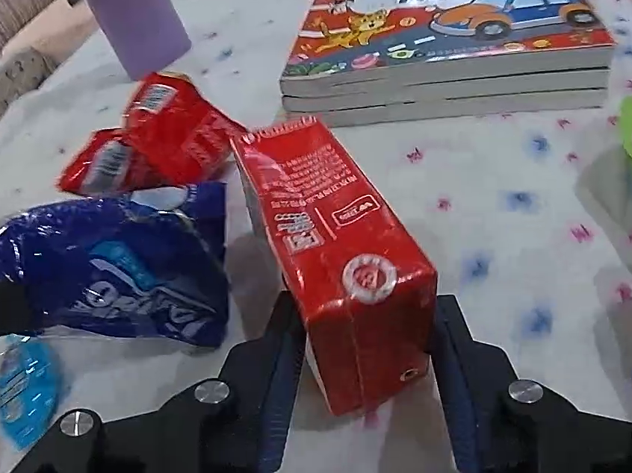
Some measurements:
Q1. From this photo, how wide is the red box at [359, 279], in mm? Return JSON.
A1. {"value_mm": 30}

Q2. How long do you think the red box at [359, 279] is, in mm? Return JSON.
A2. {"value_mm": 90}

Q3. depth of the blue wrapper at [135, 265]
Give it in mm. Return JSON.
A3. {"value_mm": 132}

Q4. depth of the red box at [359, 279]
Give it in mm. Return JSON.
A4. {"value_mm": 101}

